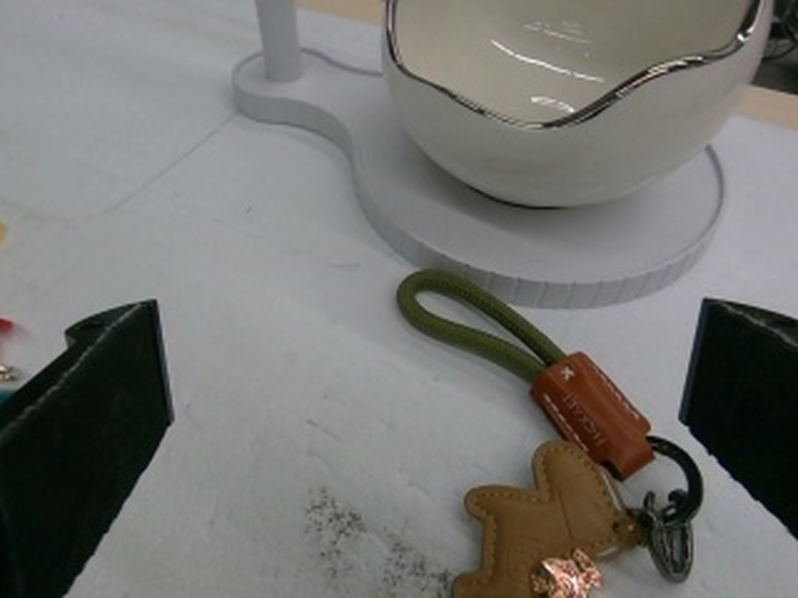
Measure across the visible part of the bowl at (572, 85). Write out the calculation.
Physical span ≈ 11.4 cm
Edge pixels: (395, 103), (734, 103)
Span in pixels = 734 - 395 = 339 px
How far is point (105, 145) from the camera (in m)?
0.283
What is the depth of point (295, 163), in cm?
27.1
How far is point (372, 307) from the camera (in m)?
0.214
